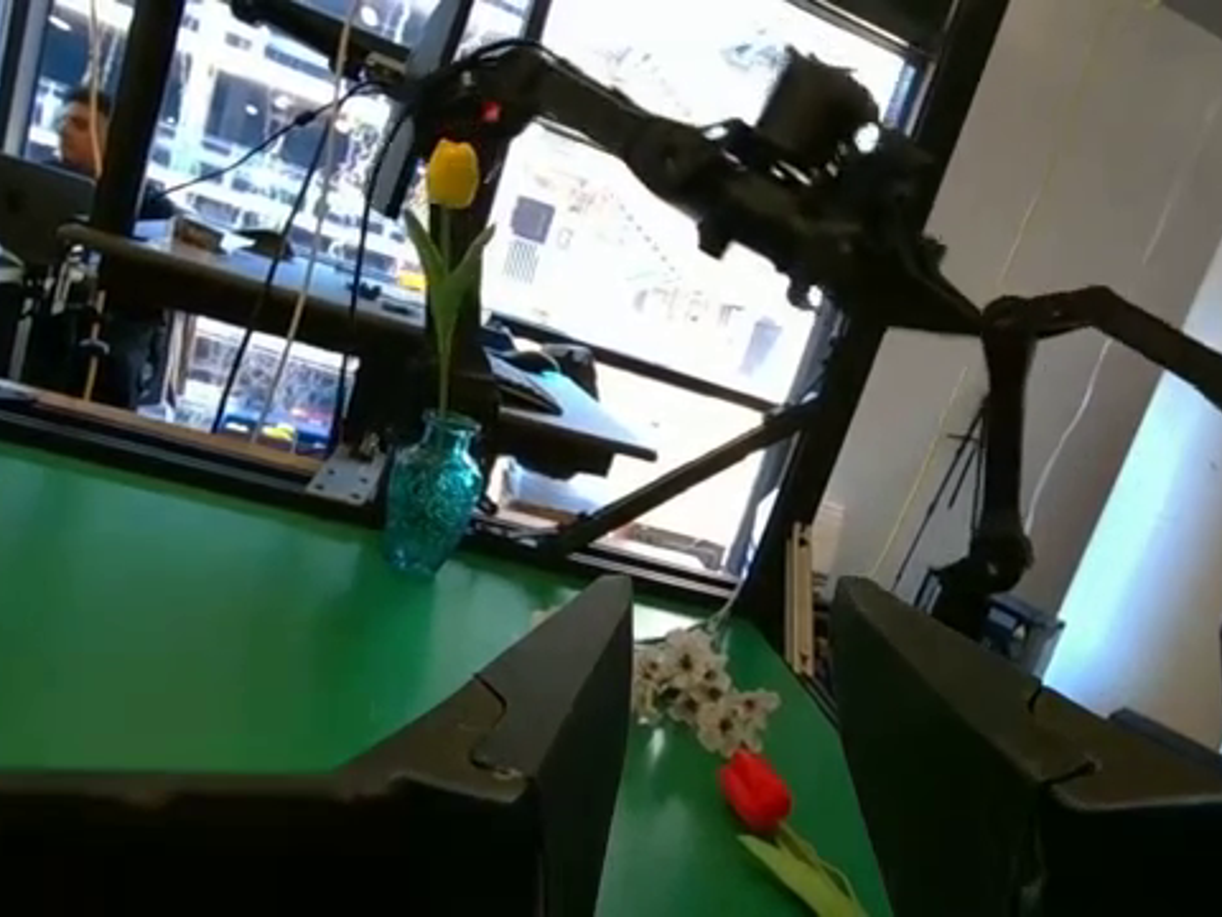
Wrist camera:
Question: Camera-to-vase range? Answer in a sentence.
Answer: It's about 70.5 centimeters away.

Question: Could you tell me the width of the vase? Answer in a sentence.
Answer: That'd be about 7.6 centimeters.

Question: The vase: how long? Tell me briefly.
Answer: Somewhere around 14.1 centimeters.

Question: Find the depth of the yellow flower. Answer in a sentence.
Answer: It's roughly 68.2 centimeters from the lens.

